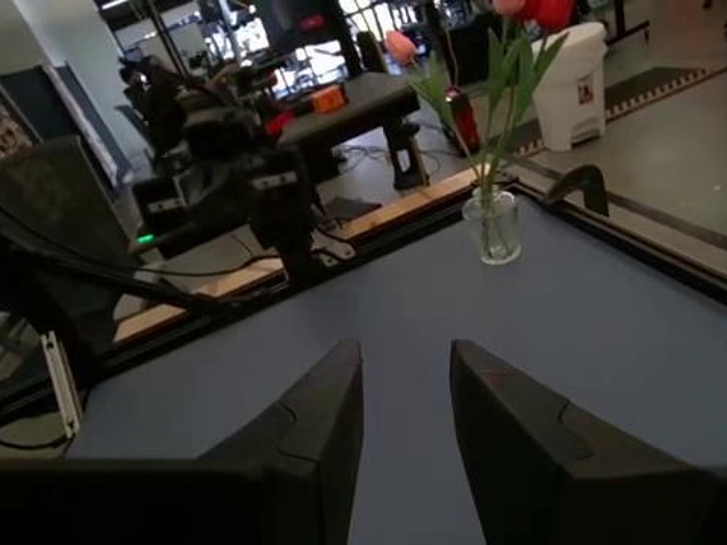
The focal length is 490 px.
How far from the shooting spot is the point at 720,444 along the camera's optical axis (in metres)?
0.36

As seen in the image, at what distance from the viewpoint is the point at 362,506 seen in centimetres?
41.8

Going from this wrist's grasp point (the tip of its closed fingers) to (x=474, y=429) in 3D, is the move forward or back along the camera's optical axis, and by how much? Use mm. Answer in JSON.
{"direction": "back", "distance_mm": 21}

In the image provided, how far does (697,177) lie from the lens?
88.90 inches

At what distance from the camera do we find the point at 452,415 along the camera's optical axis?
0.47 metres

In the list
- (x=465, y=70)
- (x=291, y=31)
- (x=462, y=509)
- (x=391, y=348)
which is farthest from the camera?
(x=465, y=70)

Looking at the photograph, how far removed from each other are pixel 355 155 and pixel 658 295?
130.56 inches

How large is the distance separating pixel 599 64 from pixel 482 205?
2609 mm

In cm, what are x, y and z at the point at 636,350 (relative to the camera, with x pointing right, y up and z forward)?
(25.8, -7.4, 46.1)

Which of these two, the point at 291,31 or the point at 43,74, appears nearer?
the point at 291,31

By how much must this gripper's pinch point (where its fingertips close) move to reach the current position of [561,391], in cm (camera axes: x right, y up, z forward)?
(17.1, -9.0, 34.2)

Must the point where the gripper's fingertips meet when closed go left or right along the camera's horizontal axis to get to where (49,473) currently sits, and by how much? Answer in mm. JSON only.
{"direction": "left", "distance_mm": 33}

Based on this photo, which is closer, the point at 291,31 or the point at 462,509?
the point at 462,509

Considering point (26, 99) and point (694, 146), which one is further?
point (26, 99)

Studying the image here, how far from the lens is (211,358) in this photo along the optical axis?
0.69 meters

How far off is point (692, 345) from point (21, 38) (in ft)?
20.75

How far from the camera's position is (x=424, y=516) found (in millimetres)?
391

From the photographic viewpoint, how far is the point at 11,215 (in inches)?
26.05

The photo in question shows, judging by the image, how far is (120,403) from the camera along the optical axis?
26.50 inches

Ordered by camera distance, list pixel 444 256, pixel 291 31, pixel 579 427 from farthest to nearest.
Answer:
pixel 291 31 → pixel 444 256 → pixel 579 427

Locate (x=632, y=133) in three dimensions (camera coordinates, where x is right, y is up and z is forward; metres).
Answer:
(1.572, 0.812, 2.867)

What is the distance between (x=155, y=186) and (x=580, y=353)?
1.566 feet

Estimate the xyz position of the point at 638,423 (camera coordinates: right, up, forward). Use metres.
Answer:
(0.224, -0.123, 0.398)

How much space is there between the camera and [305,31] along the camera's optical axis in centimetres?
109.9

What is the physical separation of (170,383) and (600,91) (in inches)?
116.22

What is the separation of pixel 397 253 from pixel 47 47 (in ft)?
18.91

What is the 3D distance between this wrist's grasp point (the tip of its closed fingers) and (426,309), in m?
0.52
